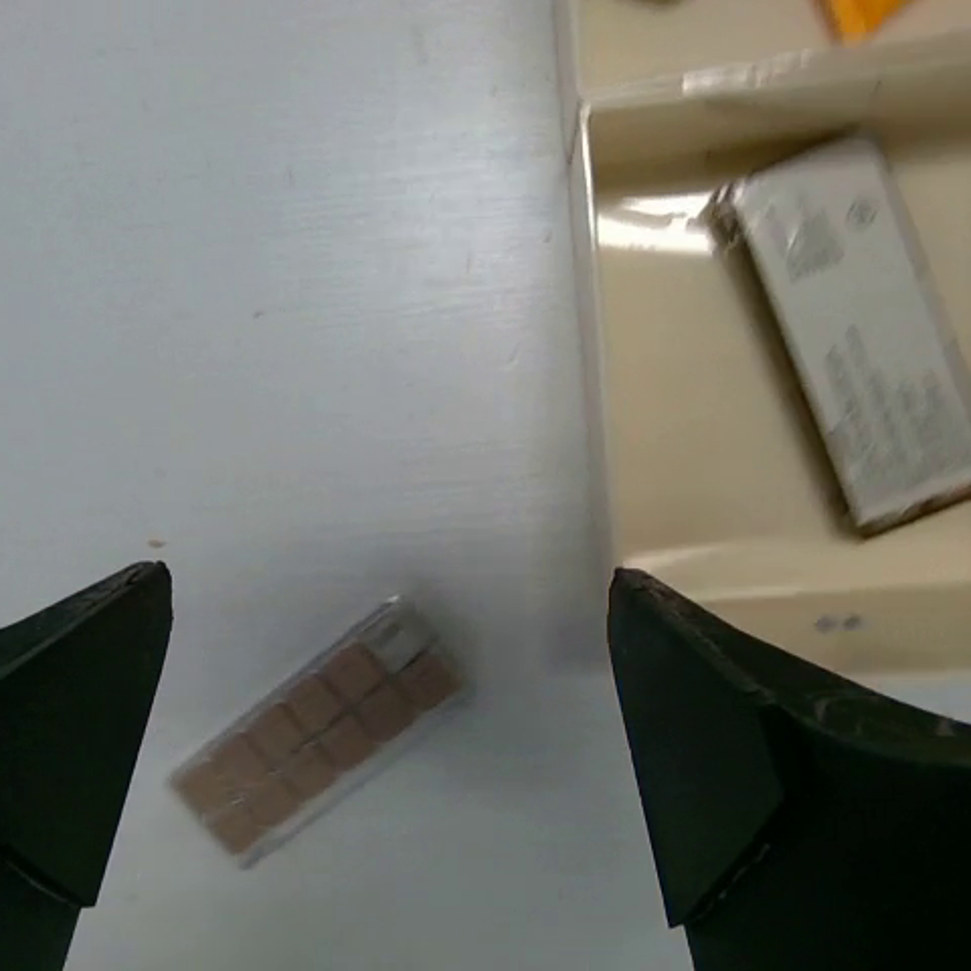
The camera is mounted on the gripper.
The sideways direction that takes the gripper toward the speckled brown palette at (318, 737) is left.
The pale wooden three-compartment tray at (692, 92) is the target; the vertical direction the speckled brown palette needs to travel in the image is up.
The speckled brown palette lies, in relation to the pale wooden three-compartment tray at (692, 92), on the left side of it in the image.
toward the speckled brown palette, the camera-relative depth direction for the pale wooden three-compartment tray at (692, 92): farther
